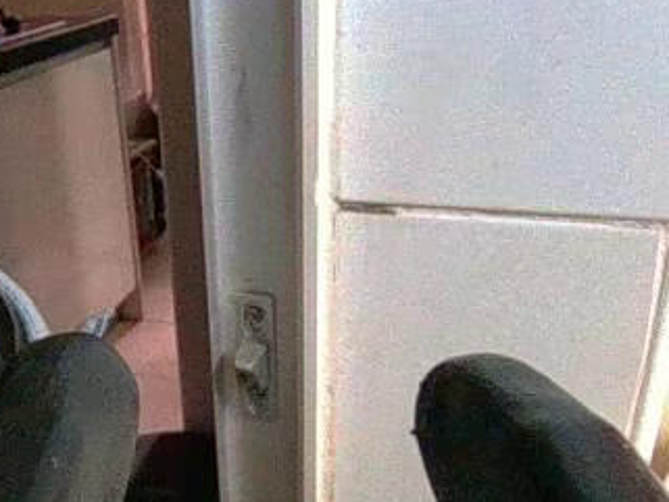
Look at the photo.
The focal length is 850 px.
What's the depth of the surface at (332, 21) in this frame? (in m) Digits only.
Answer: 0.29
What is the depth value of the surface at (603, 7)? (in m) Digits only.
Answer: 0.28
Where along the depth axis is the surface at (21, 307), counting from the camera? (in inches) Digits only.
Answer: 12
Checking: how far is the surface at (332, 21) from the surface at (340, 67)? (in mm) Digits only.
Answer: 16
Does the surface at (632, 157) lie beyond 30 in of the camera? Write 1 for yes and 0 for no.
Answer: 0
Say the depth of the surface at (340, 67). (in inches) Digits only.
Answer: 12
